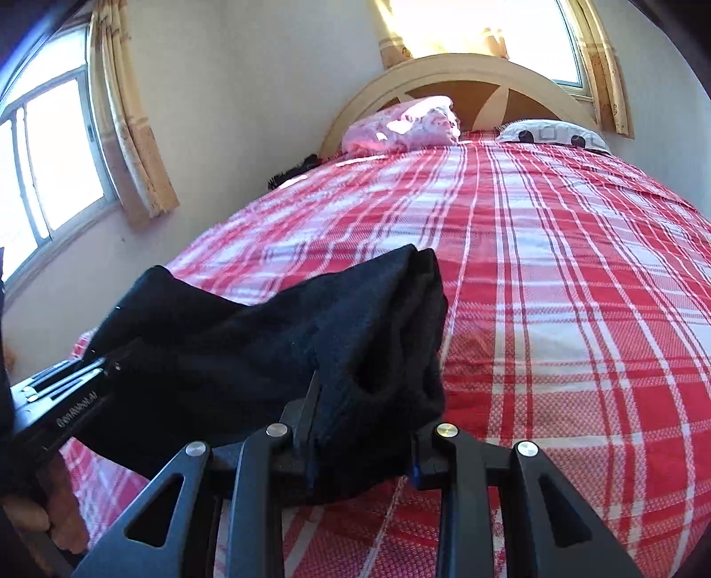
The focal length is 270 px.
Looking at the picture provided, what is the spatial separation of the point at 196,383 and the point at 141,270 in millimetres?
1463

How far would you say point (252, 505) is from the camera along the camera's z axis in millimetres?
46

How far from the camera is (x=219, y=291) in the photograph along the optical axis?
0.36 metres

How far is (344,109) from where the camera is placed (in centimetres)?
145.2

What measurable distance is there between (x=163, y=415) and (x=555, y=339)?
27.0 cm

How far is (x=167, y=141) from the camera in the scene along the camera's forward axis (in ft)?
3.62

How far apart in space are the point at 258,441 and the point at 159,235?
162.6 cm

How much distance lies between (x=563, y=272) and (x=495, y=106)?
1.54 meters

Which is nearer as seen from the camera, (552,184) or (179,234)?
(552,184)

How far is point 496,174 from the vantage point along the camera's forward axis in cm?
53.4

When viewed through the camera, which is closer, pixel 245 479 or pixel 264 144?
pixel 245 479

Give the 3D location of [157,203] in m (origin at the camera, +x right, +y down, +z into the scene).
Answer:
(-0.985, -0.499, 1.003)

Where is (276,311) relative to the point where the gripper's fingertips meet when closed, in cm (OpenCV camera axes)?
(-5.9, -3.2, 5.9)

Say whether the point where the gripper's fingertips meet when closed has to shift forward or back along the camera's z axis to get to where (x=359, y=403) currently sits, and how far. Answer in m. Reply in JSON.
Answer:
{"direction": "back", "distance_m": 0.045}

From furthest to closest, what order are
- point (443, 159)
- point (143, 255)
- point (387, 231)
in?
point (143, 255)
point (443, 159)
point (387, 231)

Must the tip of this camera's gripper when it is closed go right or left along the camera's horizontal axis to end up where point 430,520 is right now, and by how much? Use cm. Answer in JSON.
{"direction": "right", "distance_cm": 3.3}

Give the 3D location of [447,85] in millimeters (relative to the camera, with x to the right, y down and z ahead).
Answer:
(512, -1275, 1138)

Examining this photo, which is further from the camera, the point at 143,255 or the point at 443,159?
the point at 143,255

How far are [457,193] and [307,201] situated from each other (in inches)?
14.18

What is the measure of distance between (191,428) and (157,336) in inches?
3.11

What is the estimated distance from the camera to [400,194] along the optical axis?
489mm

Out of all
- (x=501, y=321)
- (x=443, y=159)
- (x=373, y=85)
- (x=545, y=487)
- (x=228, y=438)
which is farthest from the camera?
(x=373, y=85)

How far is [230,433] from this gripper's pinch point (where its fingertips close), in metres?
0.09

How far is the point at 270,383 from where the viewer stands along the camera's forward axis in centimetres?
15.8

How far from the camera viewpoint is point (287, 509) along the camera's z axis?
119 mm

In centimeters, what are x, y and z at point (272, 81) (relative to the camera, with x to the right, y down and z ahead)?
(-64.6, -167.4, 144.5)

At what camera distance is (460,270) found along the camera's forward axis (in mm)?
260
